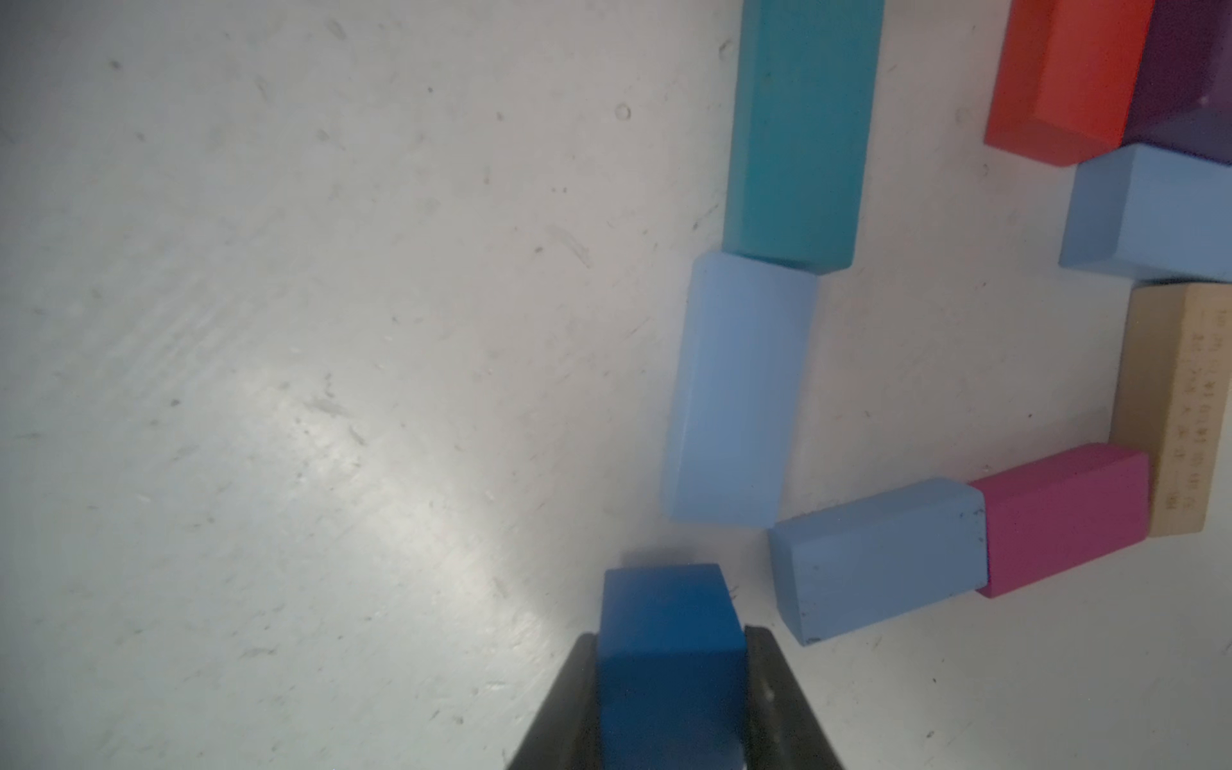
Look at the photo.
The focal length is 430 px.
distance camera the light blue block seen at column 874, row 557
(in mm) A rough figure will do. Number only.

107

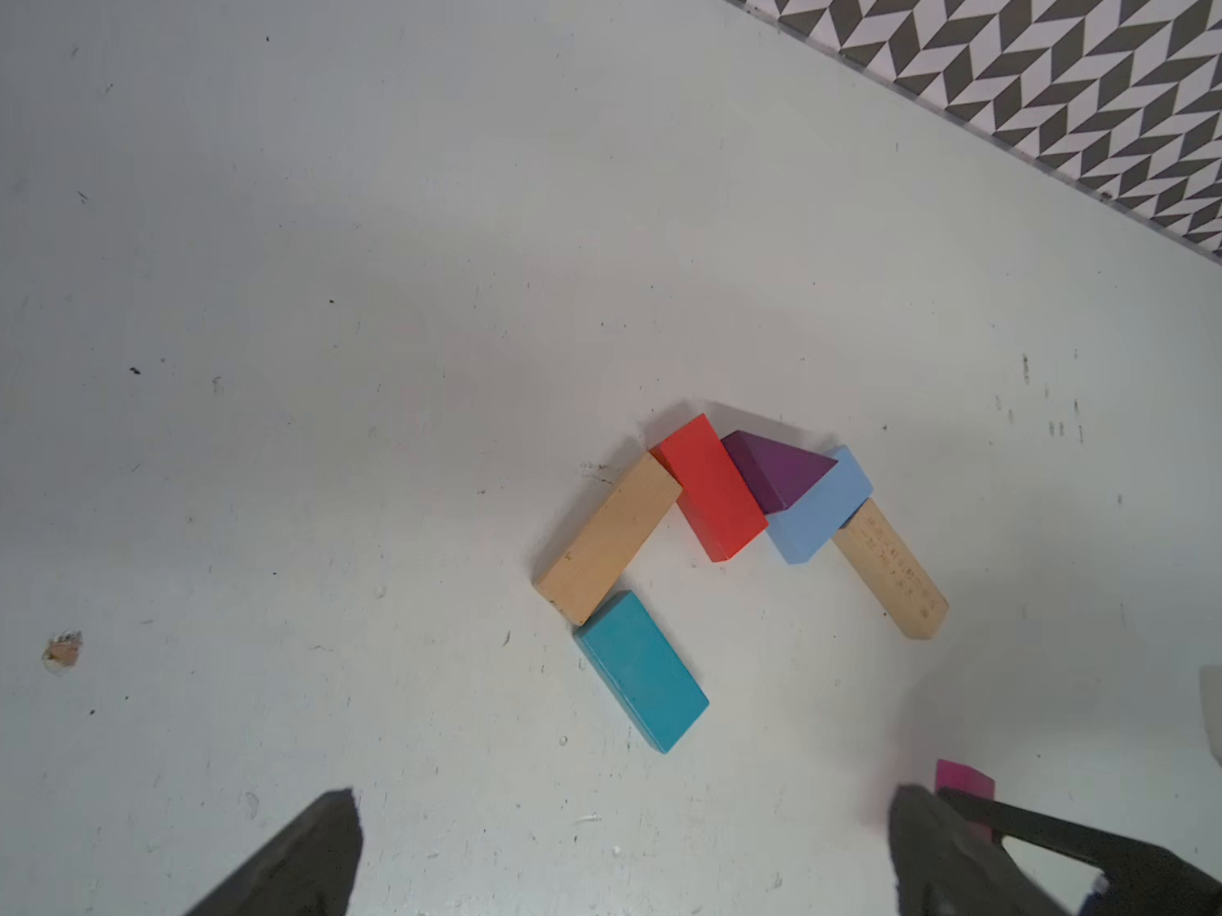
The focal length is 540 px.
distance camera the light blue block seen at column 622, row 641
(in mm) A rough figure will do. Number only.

229

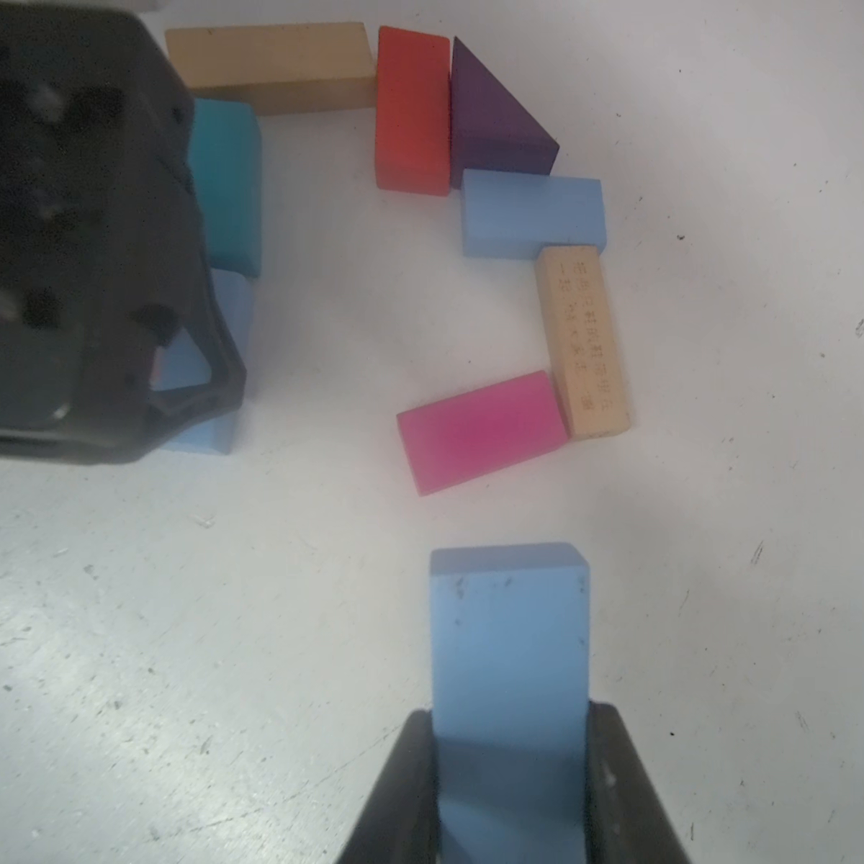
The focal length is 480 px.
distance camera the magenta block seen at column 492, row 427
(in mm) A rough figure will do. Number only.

173

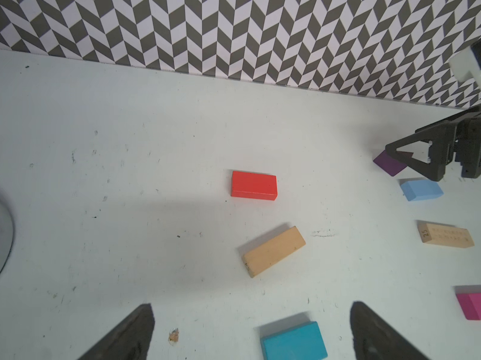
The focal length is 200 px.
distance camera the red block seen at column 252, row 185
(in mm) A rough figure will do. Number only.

265

